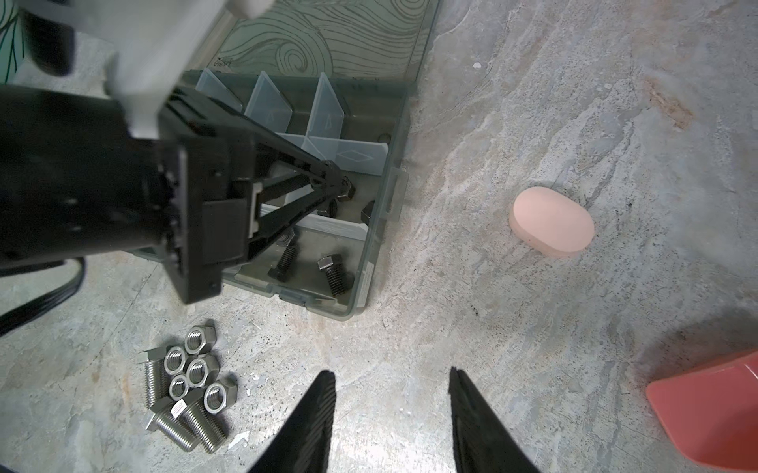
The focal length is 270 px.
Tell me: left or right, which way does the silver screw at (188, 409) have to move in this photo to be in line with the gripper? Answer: right
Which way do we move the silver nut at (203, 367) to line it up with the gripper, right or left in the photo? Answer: right
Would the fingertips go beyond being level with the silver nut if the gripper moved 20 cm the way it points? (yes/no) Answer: yes
